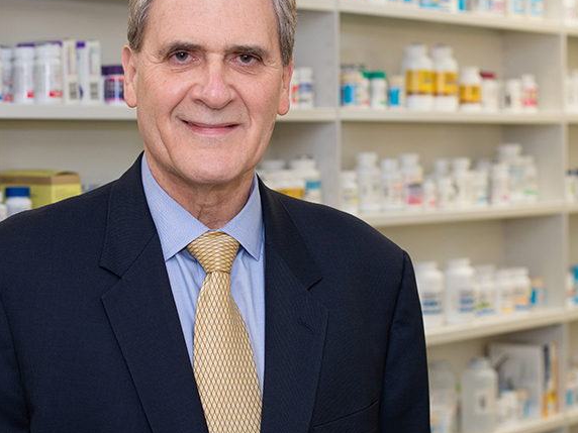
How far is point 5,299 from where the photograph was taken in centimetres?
123

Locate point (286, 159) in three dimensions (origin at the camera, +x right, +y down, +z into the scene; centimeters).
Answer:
(-1, -19, 320)

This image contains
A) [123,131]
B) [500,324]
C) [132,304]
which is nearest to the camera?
[132,304]

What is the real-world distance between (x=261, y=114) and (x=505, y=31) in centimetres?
291

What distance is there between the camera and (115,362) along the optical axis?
1.24 metres

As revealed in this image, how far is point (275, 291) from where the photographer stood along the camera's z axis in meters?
1.39

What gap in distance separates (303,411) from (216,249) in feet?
0.86

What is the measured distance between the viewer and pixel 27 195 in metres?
2.42

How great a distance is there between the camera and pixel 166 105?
1.29 meters

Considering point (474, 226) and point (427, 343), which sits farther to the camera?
point (474, 226)

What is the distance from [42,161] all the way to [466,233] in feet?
6.25

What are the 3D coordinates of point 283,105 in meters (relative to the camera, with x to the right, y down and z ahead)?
(-0.01, -0.17, 1.41)

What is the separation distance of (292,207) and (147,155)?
268 millimetres

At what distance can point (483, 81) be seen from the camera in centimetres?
361

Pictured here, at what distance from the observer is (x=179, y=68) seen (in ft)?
4.22

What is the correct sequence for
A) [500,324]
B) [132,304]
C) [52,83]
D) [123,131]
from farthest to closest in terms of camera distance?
[500,324]
[123,131]
[52,83]
[132,304]

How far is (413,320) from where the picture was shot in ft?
4.97

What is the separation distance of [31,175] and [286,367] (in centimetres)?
136

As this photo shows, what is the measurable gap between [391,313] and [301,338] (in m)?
0.20

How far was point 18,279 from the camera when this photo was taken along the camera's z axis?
4.08 ft

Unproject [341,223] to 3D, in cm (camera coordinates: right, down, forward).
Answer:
(8, 1, 154)

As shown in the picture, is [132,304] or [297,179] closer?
[132,304]

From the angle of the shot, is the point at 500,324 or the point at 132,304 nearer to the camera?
the point at 132,304
